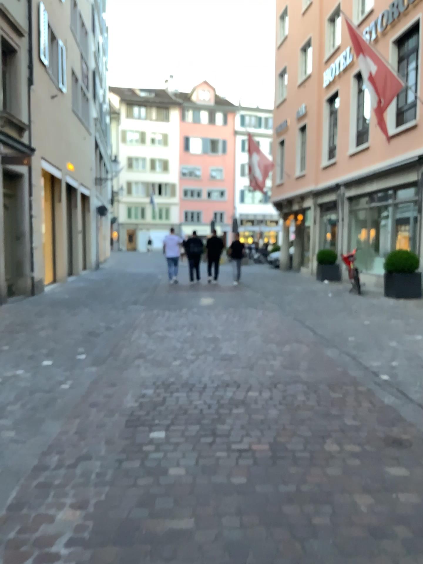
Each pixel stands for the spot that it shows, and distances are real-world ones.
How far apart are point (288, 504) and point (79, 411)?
1911 millimetres

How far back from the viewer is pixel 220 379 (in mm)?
4410

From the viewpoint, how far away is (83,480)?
257 cm

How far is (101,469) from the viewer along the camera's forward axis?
269 centimetres

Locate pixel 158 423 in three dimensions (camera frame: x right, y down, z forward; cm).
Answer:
(-37, 104, 335)

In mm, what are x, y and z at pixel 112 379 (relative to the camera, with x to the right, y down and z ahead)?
(-920, 965, 4445)

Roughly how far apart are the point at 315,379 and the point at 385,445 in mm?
1472

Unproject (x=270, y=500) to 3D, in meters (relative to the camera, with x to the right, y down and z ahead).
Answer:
(0.30, 1.11, 2.34)

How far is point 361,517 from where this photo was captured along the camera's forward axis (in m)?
2.19

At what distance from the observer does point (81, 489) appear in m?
2.47

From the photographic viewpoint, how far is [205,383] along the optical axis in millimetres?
4270

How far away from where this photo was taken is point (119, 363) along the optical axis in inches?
196

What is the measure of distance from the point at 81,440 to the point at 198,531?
1280mm

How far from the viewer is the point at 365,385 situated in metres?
4.26

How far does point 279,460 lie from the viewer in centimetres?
277
